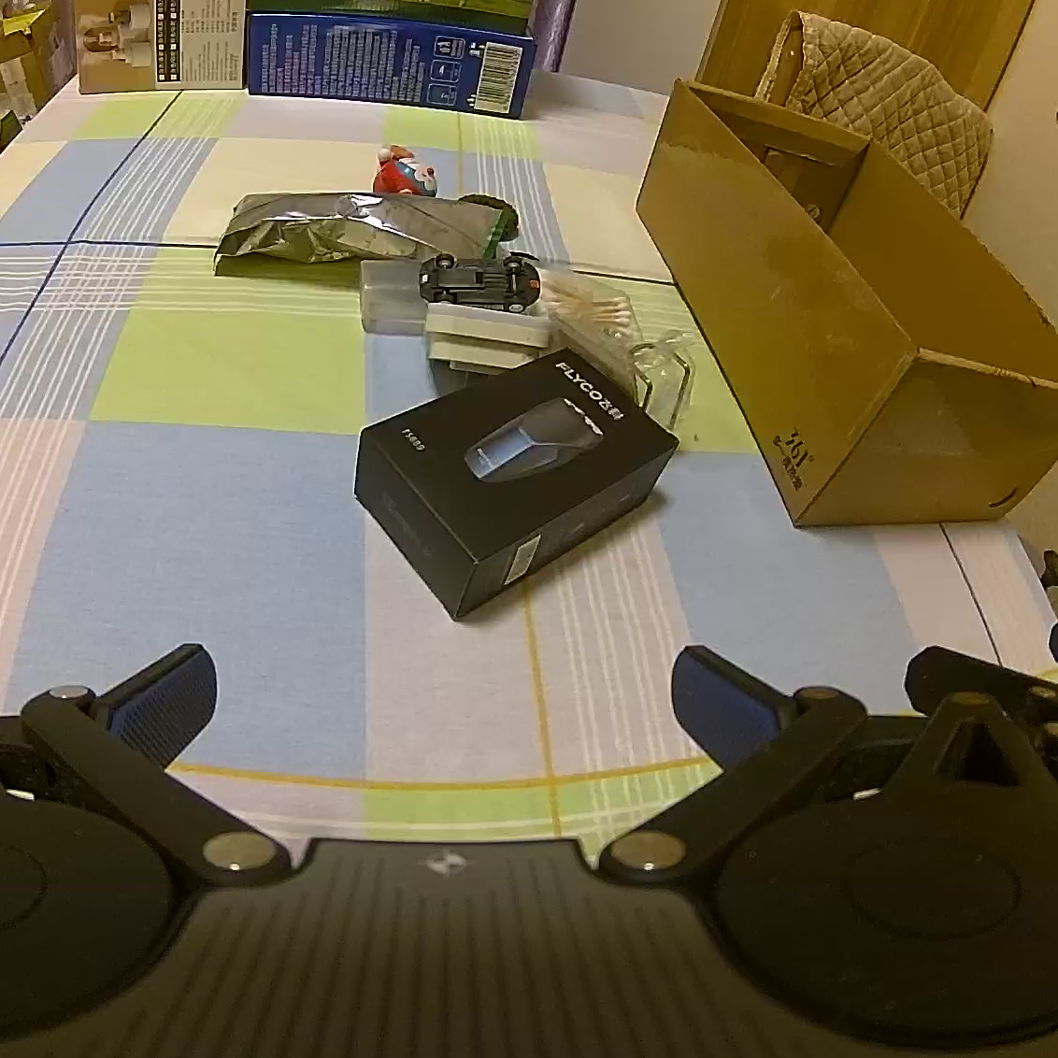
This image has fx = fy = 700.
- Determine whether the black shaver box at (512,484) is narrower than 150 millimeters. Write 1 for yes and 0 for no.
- 1
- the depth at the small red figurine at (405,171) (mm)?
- roughly 452 millimeters
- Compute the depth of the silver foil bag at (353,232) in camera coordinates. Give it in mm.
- roughly 391 millimeters
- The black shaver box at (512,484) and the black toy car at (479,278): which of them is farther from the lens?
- the black toy car
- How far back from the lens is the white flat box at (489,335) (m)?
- roughly 0.336 meters
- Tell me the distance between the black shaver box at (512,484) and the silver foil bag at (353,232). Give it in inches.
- roughly 7.9 inches
